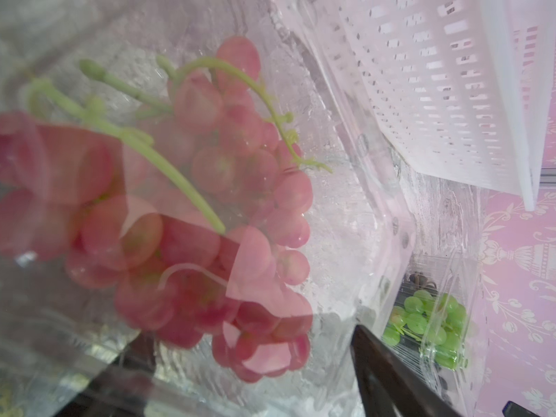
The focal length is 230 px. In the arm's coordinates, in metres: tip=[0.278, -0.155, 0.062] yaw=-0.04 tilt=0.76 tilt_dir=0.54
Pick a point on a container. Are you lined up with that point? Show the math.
Container: at (10, 315)
Going straight down, the gripper lands at: (255, 337)
Offset right in the picture ≈ -0.077 m
Offset up in the picture ≈ 0.012 m
Picture right, in the arm's axes = (cos(yaw), sin(yaw)) = (cos(-0.04), sin(-0.04)) = (0.999, -0.040)
Picture up, in the arm's axes = (-sin(yaw), cos(yaw)) = (0.040, 0.999)
Move = offset right × picture right + offset up × picture up = -0.077 × (0.999, -0.040) + 0.012 × (0.040, 0.999) = (-0.076, 0.015) m
Target = tip + move = (0.278, -0.155) + (-0.076, 0.015) = (0.202, -0.140) m
Distance to move = √((-0.076)² + 0.015²) = 0.077 m
Lined up (within 0.02 m)? 0.077 ≥ 0.02, so no
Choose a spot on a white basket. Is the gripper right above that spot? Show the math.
White basket: at (460, 91)
Going straight down, the gripper lands at: (255, 337)
Offset right in the picture ≈ 0.119 m
Offset up in the picture ≈ 0.106 m
Picture right, in the arm's axes = (cos(yaw), sin(yaw)) = (cos(-0.04), sin(-0.04)) = (0.999, -0.040)
Picture up, in the arm's axes = (-sin(yaw), cos(yaw)) = (0.040, 0.999)
Move = offset right × picture right + offset up × picture up = 0.119 × (0.999, -0.040) + 0.106 × (0.040, 0.999) = (0.123, 0.101) m
Target = tip + move = (0.278, -0.155) + (0.123, 0.101) = (0.401, -0.054) m
Distance to move = √(0.123² + 0.101²) = 0.159 m
Lined up (within 0.02 m)? 0.159 ≥ 0.02, so no
